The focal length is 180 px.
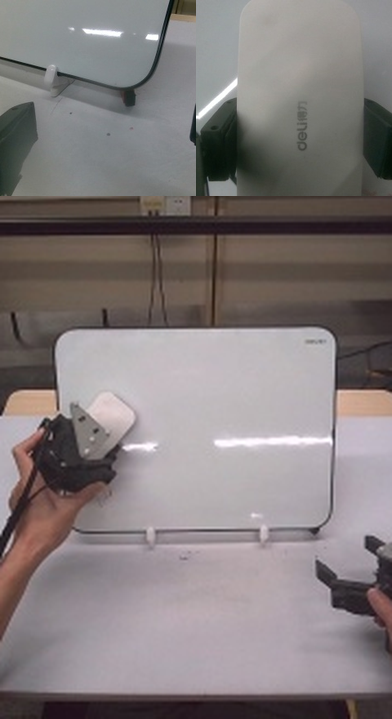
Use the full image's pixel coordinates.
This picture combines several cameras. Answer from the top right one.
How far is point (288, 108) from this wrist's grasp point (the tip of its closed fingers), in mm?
29

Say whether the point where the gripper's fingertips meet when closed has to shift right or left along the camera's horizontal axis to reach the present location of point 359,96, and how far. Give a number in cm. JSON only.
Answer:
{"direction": "right", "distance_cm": 3.1}

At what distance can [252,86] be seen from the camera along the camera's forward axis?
8.4cm

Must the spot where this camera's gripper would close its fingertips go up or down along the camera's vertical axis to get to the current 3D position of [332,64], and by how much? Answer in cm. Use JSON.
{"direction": "up", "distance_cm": 2.4}

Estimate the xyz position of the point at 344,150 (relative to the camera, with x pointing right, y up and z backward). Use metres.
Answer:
(0.025, -0.026, -0.088)

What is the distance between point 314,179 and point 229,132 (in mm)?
46

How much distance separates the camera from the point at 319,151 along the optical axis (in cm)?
8.6

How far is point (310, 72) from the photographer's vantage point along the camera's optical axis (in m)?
0.087

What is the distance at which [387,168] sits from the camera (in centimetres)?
7.5

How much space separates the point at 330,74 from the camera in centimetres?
8.8

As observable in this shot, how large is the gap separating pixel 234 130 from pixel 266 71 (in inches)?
1.24

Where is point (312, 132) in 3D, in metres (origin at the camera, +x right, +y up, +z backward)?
(0.009, -0.017, -0.086)

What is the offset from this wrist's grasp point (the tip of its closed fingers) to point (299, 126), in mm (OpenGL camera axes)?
(2, -6, 29)

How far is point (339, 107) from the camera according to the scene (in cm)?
8.8

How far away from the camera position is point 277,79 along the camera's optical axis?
0.085 metres

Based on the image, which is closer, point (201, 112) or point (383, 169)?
point (383, 169)

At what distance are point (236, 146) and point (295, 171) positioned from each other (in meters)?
0.031

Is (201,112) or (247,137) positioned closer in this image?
(247,137)

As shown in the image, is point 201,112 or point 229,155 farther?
point 201,112

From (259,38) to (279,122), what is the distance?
0.042 metres

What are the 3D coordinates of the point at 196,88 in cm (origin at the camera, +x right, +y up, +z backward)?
(-6.0, 0.6, -10.5)

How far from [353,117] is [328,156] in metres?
0.022

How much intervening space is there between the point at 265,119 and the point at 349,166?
4.6cm

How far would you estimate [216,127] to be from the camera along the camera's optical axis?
0.226ft

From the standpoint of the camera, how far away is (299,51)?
87mm
